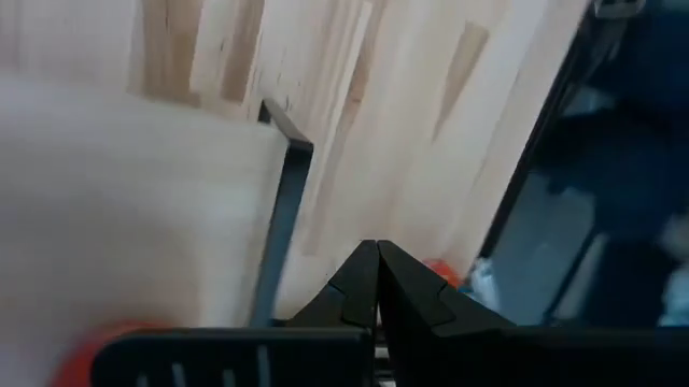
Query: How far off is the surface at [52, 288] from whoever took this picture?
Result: 167 millimetres
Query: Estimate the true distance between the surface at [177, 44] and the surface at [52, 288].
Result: 195 millimetres
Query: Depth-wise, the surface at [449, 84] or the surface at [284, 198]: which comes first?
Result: the surface at [284, 198]
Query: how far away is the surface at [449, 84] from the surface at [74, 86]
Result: 308 millimetres
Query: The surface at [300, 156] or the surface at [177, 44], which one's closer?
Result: the surface at [300, 156]
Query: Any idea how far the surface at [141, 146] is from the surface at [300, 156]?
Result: 74 millimetres
